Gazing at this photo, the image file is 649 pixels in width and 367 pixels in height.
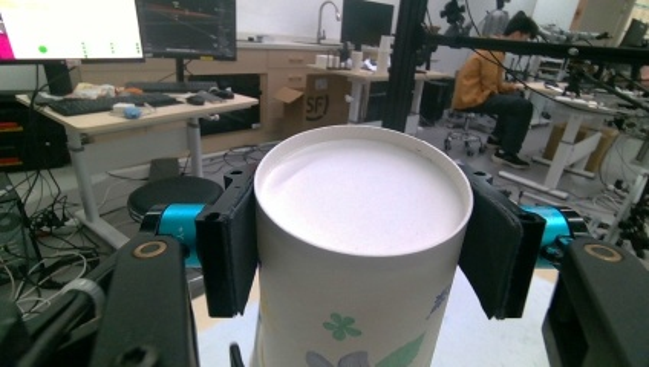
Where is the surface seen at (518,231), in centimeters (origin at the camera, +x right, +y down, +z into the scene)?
(4.1, 1.0, 7.1)

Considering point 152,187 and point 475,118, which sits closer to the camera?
point 152,187

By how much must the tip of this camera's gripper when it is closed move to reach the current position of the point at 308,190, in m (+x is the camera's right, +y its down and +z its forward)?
(-0.014, -0.006, -0.026)

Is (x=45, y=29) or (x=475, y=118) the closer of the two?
(x=45, y=29)

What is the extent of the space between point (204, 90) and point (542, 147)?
11.217 feet

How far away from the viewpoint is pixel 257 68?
2.63m

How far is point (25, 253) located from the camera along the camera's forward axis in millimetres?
1258

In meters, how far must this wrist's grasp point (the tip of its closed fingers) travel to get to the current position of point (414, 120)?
2.76

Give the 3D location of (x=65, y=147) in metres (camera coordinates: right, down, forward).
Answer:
(-1.699, -0.235, 2.156)

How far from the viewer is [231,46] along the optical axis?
177.3cm

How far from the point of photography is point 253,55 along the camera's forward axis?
101.31 inches

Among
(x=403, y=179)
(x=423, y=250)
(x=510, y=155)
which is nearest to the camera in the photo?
(x=423, y=250)

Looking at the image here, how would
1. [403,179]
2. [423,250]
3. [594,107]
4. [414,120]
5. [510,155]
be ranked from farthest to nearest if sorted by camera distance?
[510,155], [414,120], [594,107], [403,179], [423,250]

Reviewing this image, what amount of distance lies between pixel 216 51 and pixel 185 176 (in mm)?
804

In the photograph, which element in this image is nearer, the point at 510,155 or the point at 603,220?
the point at 603,220

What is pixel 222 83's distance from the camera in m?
2.48

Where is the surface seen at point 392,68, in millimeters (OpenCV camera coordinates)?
(282, -479, 1375)

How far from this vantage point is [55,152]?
2124 mm

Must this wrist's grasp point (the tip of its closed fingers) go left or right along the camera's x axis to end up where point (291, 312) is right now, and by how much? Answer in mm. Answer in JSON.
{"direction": "left", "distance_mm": 18}

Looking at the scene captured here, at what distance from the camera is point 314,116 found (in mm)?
2683

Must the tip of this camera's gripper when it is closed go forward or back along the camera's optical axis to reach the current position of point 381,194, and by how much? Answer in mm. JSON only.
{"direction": "back", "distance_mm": 26}

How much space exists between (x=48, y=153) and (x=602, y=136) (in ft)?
13.57

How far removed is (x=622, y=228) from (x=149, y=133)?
2.29 metres

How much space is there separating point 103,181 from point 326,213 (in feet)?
7.99

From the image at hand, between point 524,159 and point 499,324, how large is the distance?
3.03m

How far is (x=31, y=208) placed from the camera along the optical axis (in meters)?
1.68

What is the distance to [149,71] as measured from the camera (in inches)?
79.00
